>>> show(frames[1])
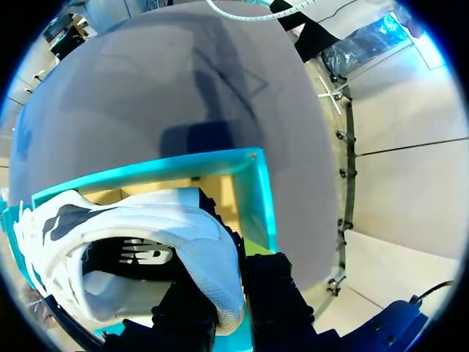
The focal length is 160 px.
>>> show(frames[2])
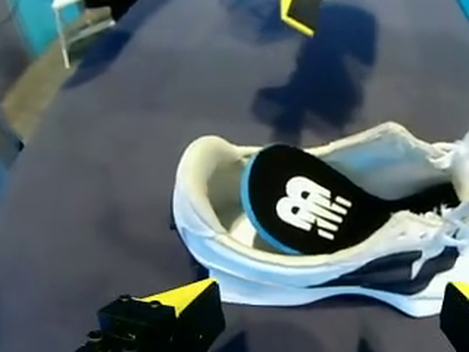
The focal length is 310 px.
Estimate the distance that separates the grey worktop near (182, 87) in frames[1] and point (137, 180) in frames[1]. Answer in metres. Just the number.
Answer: 0.203
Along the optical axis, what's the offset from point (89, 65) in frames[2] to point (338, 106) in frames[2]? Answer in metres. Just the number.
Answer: -0.102
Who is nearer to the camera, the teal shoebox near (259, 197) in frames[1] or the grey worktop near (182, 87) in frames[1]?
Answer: teal shoebox
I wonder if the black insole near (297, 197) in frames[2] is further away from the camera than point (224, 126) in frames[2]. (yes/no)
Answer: No
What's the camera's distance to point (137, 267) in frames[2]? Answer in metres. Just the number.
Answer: 0.247
